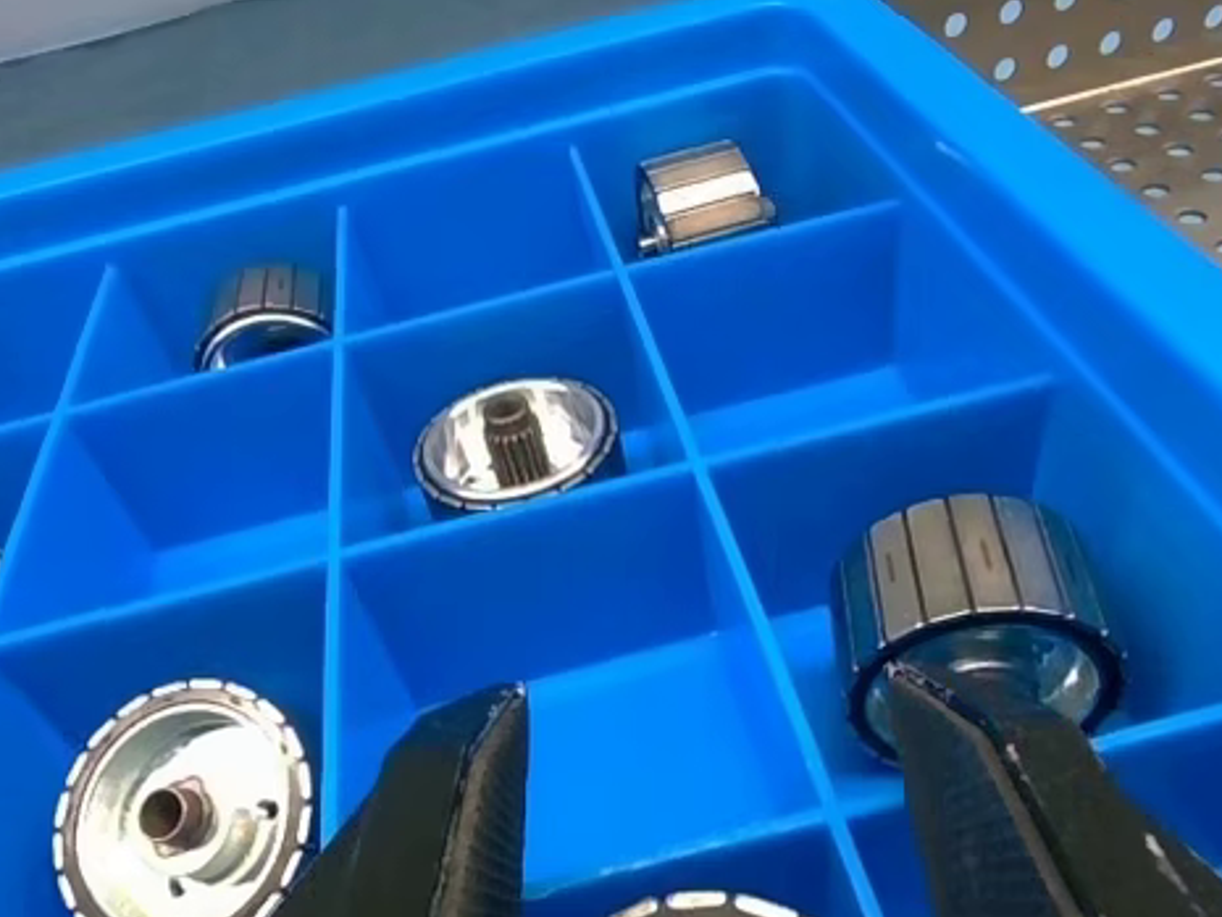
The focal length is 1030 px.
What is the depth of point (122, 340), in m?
0.202
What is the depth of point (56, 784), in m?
0.151
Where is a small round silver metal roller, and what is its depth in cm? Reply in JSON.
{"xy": [968, 587], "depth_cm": 12.9}
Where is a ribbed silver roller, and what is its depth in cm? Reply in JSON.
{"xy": [274, 306], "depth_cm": 19.9}
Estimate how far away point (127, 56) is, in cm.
43.1
